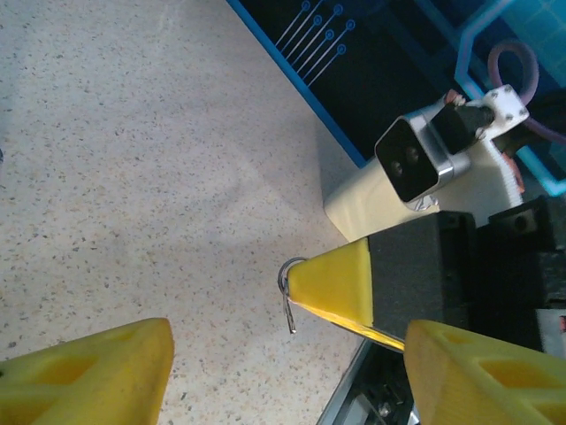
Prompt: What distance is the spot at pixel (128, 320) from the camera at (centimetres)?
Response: 24.5 centimetres

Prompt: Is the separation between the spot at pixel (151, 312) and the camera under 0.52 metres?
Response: yes

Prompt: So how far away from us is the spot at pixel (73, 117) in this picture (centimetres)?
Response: 30.6 centimetres

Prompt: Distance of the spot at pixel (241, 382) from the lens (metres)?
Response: 0.273 metres

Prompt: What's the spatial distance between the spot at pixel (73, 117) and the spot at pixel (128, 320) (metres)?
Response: 0.190 metres

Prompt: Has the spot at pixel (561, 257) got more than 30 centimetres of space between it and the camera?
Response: no

